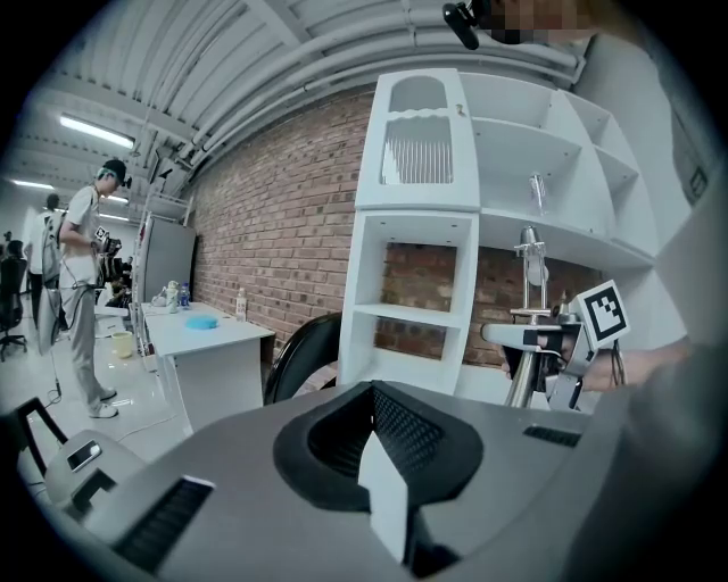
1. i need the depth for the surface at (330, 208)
79.2cm
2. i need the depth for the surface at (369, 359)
59.5cm
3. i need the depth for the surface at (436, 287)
63.0cm
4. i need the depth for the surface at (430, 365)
55.6cm
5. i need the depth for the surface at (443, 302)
62.0cm
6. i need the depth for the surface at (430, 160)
34.5cm
